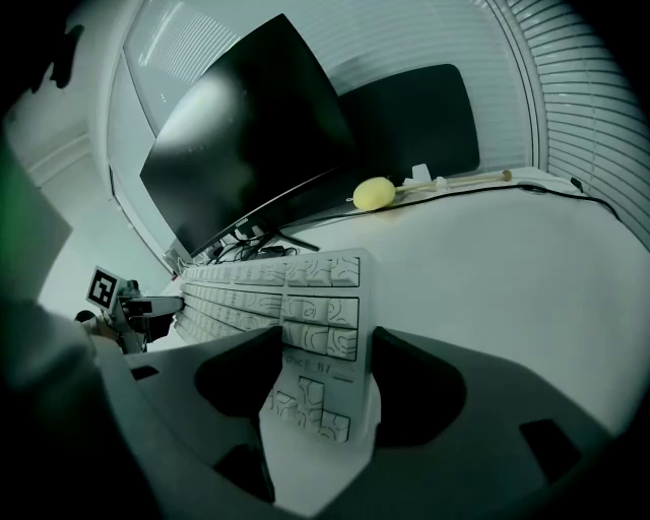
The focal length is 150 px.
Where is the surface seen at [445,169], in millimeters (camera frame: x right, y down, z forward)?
(277, -201, 274)

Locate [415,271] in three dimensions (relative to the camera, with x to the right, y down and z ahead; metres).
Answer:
(0.113, 0.020, 0.176)

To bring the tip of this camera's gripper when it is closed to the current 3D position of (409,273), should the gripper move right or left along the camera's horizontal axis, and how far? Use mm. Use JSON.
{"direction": "right", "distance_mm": 113}

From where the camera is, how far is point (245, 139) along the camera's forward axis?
24.3cm

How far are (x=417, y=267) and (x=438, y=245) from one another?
0.162 feet

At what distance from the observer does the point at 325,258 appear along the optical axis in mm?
98

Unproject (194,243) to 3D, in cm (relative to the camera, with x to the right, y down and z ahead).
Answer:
(-43.3, -4.1, 41.7)

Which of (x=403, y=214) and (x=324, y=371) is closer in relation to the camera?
(x=324, y=371)

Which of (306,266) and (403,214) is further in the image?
(403,214)

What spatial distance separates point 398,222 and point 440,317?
0.182 meters

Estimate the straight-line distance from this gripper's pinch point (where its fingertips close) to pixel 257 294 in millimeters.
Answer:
51

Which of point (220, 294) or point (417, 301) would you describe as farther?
point (417, 301)

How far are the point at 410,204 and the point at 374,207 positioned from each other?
7.6 centimetres

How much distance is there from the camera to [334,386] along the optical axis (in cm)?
7.5

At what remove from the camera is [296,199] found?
44.3cm

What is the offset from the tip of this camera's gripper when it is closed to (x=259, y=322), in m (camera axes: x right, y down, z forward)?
(-0.043, -0.002, 0.000)

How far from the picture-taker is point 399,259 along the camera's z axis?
0.660 ft

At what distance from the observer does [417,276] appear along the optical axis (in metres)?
0.169

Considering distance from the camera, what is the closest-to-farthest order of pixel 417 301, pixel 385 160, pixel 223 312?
pixel 223 312 → pixel 417 301 → pixel 385 160

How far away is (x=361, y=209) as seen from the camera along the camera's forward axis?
33.0cm

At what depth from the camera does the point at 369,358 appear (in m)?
0.077

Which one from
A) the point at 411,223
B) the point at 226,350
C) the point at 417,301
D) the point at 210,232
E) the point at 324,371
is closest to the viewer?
the point at 226,350

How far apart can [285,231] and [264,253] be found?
5.58 inches

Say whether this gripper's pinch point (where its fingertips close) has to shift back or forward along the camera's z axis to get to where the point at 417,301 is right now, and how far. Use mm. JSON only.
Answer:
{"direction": "forward", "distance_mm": 42}

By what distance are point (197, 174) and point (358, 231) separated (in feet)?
1.344

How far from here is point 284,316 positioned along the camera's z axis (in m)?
0.098

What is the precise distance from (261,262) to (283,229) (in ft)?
1.305
